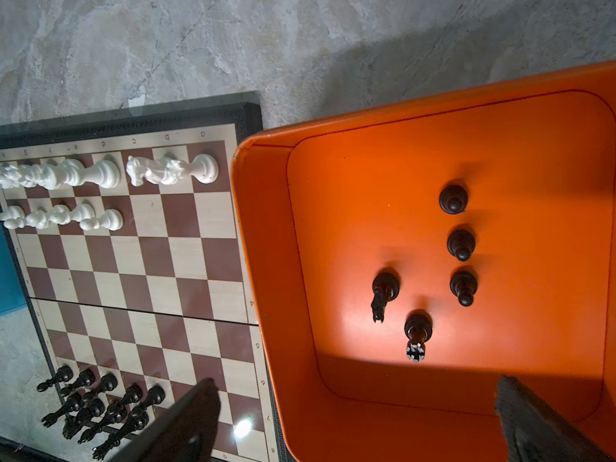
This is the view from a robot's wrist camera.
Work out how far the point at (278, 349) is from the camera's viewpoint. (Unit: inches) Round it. Roughly 7 inches.
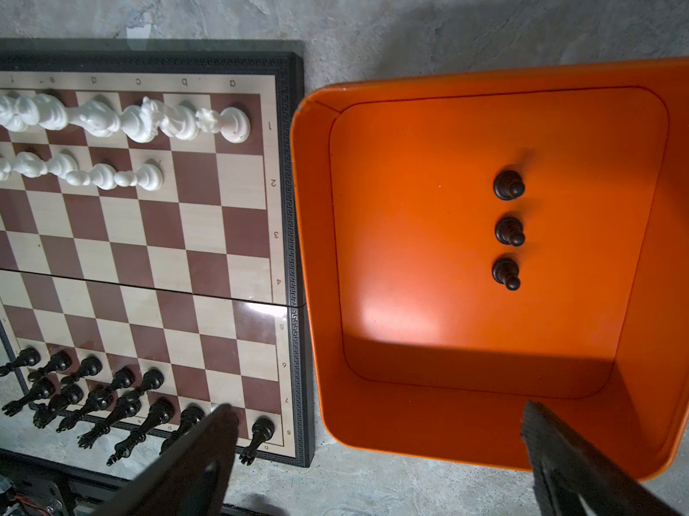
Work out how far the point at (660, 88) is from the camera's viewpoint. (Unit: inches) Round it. Roughly 5 inches.
